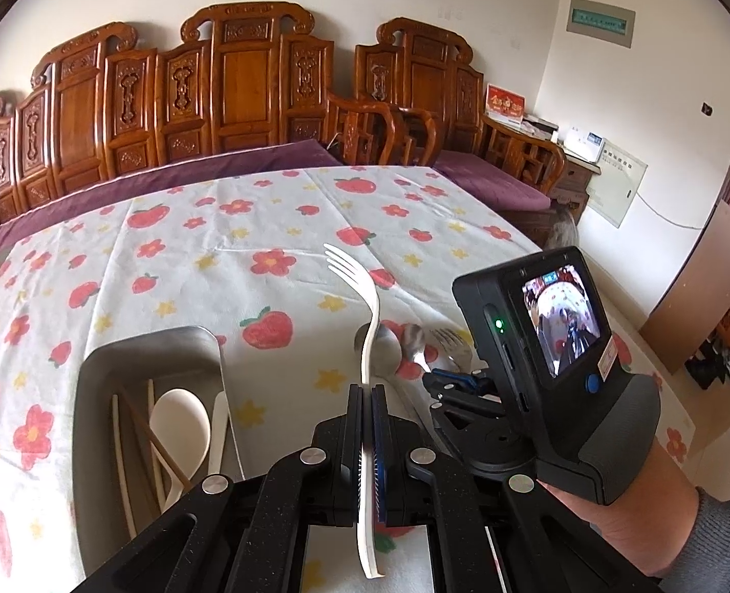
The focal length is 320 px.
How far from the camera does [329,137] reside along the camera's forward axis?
111.0 cm

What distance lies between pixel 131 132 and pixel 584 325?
134.4cm

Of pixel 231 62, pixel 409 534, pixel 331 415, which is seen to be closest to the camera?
pixel 409 534

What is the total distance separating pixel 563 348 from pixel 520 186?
3.876 ft

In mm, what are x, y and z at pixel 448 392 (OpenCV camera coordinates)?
(58, 66, 205)

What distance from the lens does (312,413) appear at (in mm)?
228

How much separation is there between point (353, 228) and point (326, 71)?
39.50 inches

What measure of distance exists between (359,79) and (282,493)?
1.406m

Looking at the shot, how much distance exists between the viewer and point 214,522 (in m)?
0.047

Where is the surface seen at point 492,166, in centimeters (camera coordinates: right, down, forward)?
(57.4, -59.6, 126.0)

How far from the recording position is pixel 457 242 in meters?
0.459

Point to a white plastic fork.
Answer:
(363, 294)

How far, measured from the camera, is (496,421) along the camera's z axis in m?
0.150

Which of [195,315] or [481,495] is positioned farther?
[195,315]

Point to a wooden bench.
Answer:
[245,85]

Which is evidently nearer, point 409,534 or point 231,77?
point 409,534

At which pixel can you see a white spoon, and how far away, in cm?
(181,423), 17.5 cm

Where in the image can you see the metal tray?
(97, 372)

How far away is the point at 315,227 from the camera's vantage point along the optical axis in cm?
43.3

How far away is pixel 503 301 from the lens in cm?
11.7

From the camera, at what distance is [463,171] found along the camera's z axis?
104.5cm
